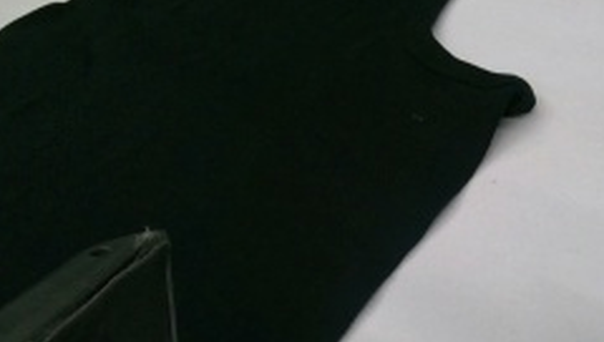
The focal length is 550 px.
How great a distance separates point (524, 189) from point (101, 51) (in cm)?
29.5

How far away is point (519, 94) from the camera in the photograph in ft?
0.801

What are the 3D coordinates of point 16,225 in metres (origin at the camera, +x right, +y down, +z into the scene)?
(-0.131, 0.026, 0.276)

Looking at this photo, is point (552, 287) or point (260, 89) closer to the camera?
point (552, 287)

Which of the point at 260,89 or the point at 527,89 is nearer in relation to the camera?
the point at 527,89

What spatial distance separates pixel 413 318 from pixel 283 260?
0.057m

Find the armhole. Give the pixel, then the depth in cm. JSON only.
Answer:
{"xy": [471, 69], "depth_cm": 26.9}

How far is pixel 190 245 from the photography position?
0.232 m

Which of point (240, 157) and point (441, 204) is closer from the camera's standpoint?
point (441, 204)

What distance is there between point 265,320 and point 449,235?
76 mm

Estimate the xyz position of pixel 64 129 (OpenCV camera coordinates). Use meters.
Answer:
(-0.130, -0.022, 0.328)

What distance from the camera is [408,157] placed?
0.239 m

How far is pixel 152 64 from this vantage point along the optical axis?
0.359 m

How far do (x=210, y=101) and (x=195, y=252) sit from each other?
110 millimetres

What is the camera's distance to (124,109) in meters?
0.327

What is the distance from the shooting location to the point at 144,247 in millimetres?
85

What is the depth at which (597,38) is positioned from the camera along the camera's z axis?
273 millimetres

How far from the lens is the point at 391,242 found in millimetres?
207
